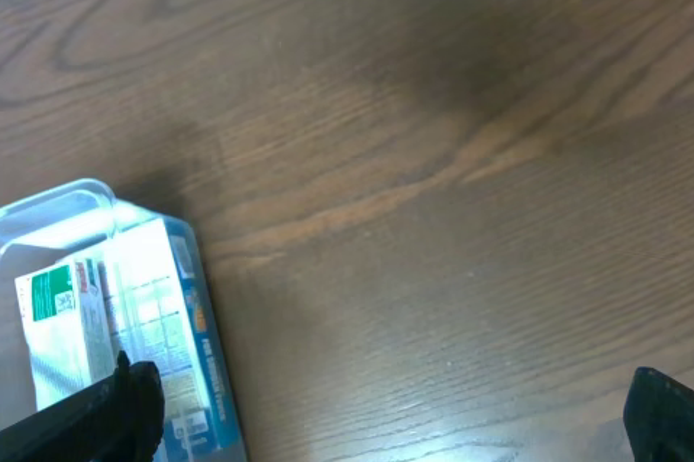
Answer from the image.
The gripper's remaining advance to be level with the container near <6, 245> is 8.3 in.
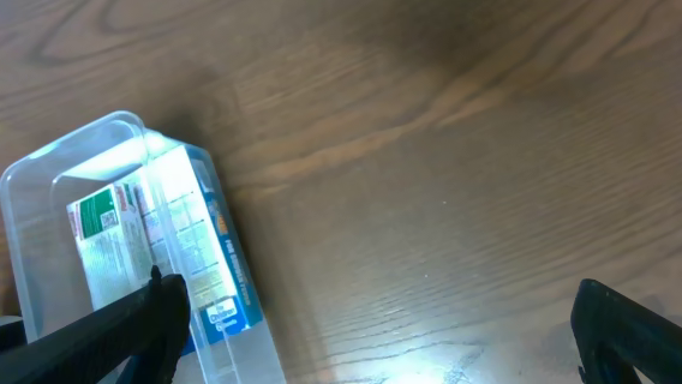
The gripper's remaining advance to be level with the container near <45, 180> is 8.1 in.
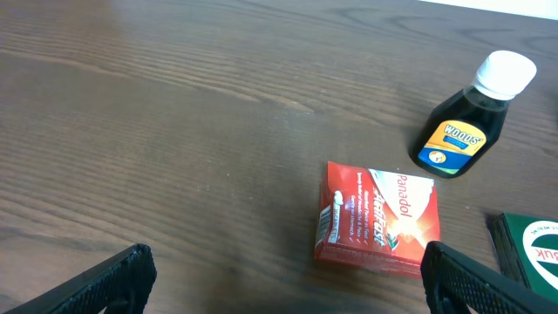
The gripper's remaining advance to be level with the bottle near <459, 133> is 5.4 in.
